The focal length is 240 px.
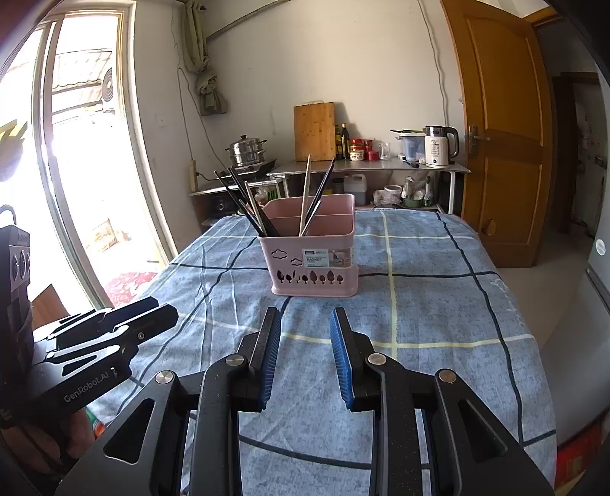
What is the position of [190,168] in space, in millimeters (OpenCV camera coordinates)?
(-827, -638, 1481)

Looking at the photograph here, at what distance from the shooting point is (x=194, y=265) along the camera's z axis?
1.738 feet

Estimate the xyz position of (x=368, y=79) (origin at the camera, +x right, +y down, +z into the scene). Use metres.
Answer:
(0.454, -1.244, 1.268)

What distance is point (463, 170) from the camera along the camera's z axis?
39.64 inches

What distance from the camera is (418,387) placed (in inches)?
2.59

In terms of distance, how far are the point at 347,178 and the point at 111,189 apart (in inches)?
113.08

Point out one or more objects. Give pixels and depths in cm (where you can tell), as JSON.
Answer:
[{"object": "bright window", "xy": [76, 171]}, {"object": "pink utensil basket", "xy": [314, 263], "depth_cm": 35.7}]

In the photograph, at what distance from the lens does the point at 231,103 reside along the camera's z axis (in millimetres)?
1584

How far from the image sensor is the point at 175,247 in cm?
149.6

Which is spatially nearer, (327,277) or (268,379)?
(268,379)

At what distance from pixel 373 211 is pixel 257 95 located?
5.047ft

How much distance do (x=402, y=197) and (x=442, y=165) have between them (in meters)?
0.45

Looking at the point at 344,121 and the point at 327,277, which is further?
the point at 344,121

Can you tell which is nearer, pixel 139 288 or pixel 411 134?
pixel 411 134

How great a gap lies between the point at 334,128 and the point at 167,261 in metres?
1.54

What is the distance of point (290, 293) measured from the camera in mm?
397

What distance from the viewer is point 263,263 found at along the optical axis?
496 millimetres

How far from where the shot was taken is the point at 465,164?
3.660ft
